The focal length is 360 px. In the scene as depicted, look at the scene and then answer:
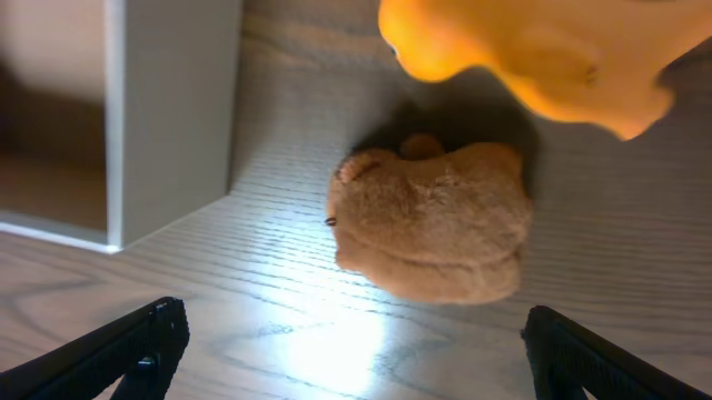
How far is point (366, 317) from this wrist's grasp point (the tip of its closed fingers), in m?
0.18

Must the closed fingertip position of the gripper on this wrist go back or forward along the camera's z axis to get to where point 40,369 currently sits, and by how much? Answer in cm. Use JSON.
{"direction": "back", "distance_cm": 3.5}

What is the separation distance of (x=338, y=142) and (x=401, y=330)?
0.470 feet

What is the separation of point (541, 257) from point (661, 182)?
81mm

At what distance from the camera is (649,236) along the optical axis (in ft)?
0.73

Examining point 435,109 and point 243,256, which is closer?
point 435,109

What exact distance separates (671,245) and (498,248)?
14.6 centimetres

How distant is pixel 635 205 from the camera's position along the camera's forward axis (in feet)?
0.72

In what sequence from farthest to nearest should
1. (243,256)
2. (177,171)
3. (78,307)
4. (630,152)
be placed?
1. (78,307)
2. (243,256)
3. (630,152)
4. (177,171)

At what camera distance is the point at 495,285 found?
0.17 m

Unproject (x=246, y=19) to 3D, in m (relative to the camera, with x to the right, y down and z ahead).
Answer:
(-0.067, -0.113, 0.227)

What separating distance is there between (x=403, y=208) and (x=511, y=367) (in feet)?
0.58

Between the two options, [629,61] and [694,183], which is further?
[694,183]

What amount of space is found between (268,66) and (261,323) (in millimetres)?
190

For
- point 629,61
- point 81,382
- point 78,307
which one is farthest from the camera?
point 78,307

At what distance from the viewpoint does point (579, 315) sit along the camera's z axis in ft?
0.79

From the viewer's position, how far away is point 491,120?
0.22 m

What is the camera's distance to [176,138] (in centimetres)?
18.6

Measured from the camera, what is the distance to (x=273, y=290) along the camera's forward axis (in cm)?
27.2

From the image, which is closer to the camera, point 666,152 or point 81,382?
point 81,382

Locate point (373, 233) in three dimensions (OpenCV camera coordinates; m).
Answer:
(0.009, 0.016, 0.166)

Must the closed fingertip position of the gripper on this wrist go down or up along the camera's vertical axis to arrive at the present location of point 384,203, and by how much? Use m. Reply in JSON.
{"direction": "up", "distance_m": 0.032}

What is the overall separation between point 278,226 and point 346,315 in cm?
8.3

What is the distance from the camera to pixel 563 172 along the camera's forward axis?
0.22 metres

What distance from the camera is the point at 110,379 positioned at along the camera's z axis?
68mm

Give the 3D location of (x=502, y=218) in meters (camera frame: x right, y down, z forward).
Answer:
(0.068, 0.009, 0.164)

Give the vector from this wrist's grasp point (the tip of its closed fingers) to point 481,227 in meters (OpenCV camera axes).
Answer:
(0.057, -0.022, 0.065)
